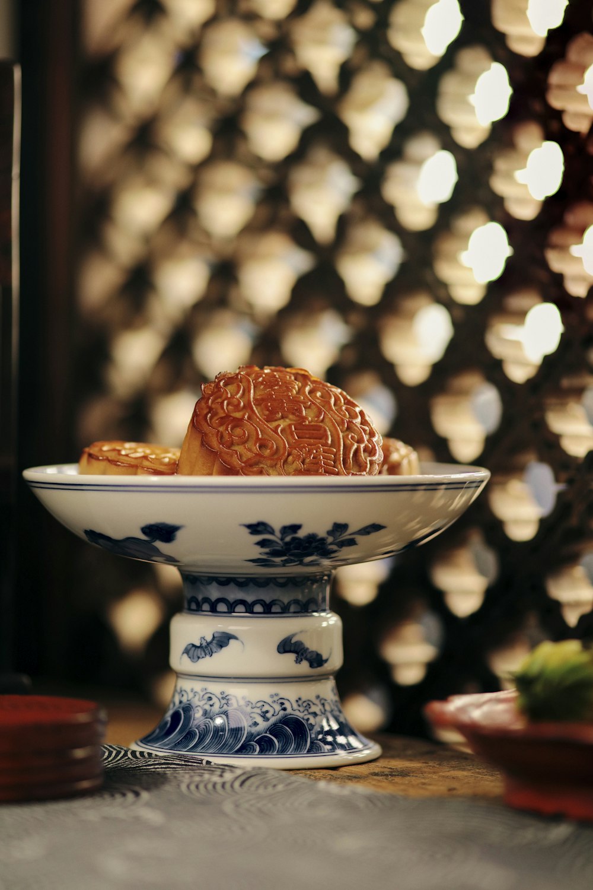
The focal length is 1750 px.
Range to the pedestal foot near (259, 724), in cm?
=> The pedestal foot near (259, 724) sits about 71.3 cm away.
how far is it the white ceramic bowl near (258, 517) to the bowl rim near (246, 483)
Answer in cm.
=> They're about 1.7 cm apart.
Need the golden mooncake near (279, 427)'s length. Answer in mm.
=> It's 77 mm long.
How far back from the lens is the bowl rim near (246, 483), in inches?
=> The camera is 25.9 in from the bowl rim near (246, 483).
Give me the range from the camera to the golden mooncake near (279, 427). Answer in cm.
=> 70.1 cm.
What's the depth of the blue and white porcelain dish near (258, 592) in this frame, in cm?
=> Around 72.2 cm.
